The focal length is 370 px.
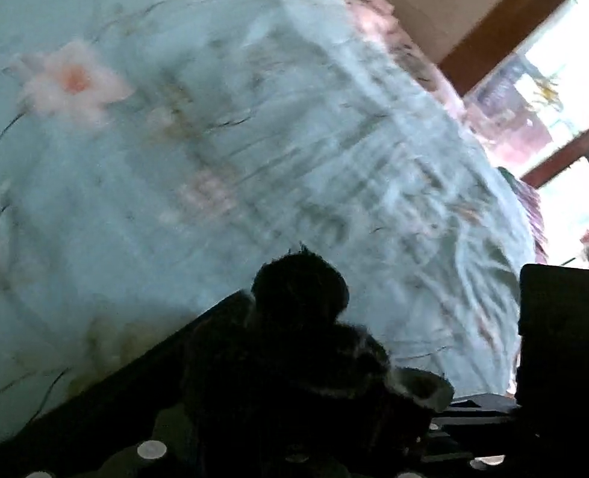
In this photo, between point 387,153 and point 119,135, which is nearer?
point 119,135

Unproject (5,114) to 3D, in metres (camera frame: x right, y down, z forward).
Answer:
(-0.212, -0.104, 0.208)

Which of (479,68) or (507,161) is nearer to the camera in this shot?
(479,68)

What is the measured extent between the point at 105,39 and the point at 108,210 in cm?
19.7

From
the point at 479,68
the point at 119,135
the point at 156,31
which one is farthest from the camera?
the point at 479,68

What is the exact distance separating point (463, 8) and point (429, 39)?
321 mm

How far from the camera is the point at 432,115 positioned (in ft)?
2.15

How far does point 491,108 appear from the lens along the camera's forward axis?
227.4 centimetres

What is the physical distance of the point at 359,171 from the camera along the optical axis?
1.390 feet

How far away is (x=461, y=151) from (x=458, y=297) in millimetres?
353

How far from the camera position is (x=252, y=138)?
34.8 centimetres

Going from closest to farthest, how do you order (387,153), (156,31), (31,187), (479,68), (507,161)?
1. (31,187)
2. (156,31)
3. (387,153)
4. (479,68)
5. (507,161)

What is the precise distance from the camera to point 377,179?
0.44m

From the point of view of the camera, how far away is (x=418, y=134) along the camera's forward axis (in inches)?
22.54

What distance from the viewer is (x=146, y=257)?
23.5 centimetres

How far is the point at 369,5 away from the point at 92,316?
1.47 metres

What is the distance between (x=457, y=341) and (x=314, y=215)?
0.708ft

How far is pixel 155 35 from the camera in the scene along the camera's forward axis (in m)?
0.34

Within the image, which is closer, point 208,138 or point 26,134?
point 26,134

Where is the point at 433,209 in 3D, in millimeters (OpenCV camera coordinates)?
(191, -43, 482)

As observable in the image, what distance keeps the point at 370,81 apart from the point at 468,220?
10.63 inches

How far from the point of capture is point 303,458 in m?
0.07

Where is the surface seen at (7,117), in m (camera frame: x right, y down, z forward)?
(-0.210, -0.101, 0.209)
